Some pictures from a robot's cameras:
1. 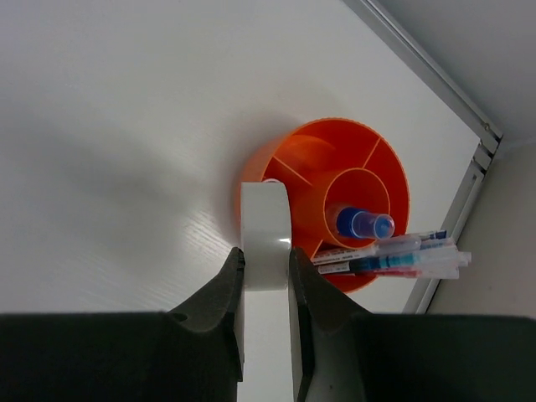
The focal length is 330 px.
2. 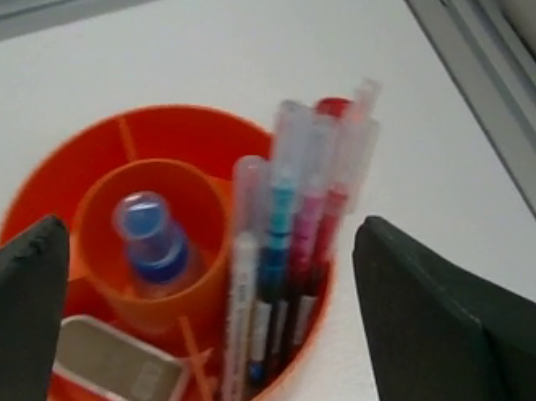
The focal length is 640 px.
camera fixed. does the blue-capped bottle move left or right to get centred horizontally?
Right
